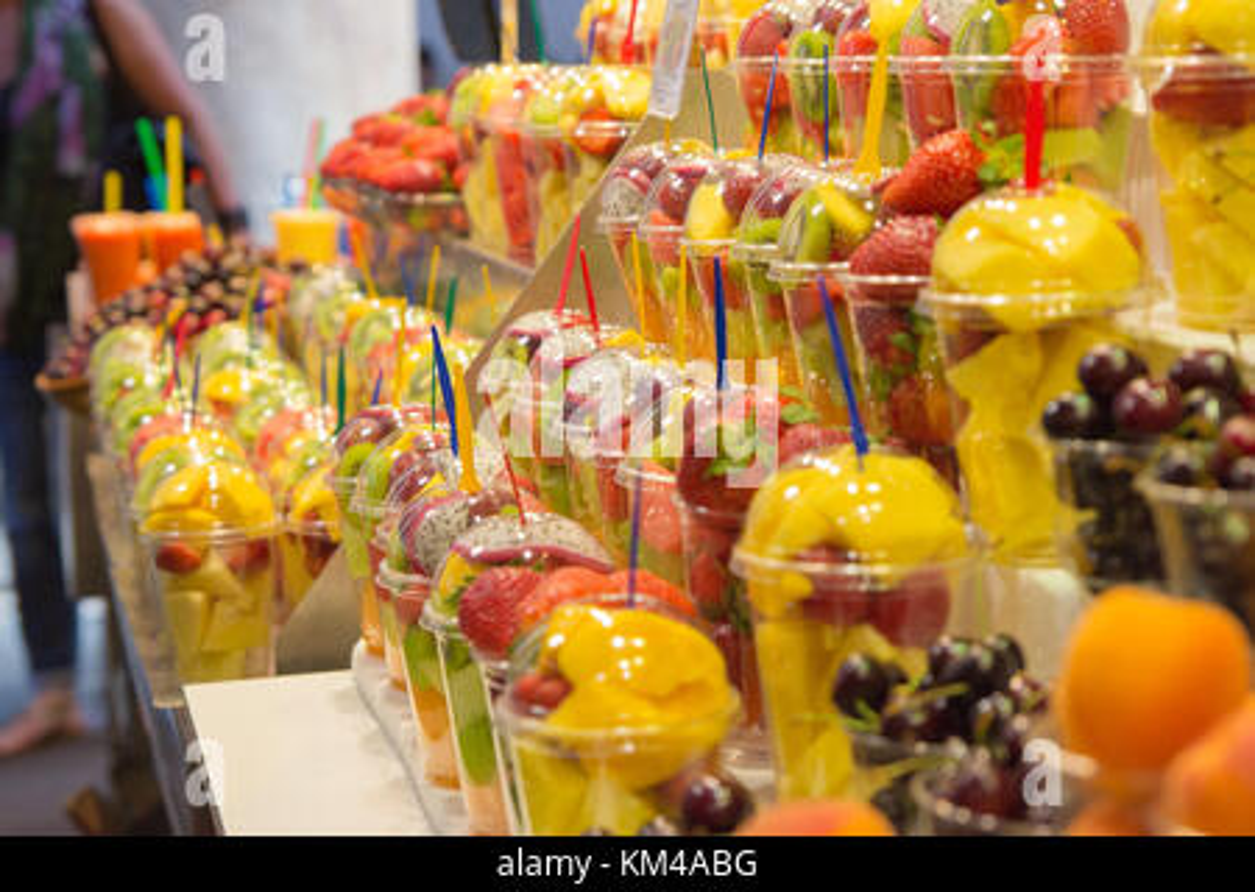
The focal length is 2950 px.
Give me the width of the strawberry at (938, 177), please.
The strawberry at (938, 177): about 0.1 ft.

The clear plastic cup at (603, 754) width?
0.3 ft wide.

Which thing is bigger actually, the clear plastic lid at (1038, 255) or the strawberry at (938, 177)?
Going with the clear plastic lid.

